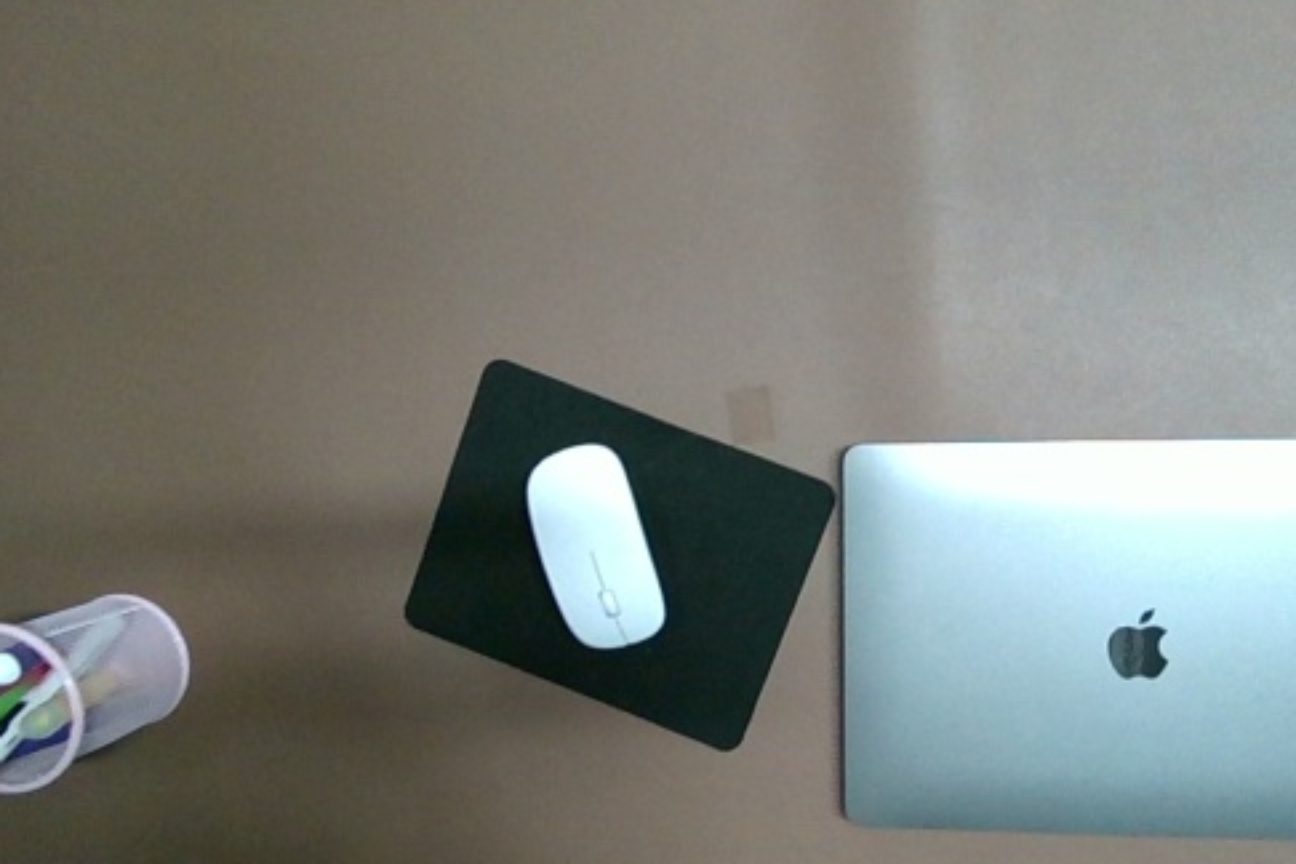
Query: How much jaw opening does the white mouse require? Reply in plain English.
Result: Just about 5.8 cm.
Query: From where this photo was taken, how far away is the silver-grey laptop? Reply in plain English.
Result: Looks like 53.9 cm.
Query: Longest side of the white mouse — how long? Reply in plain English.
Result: About 11.0 cm, I think.
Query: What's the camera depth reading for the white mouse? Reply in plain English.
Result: Looks like 55.4 cm.
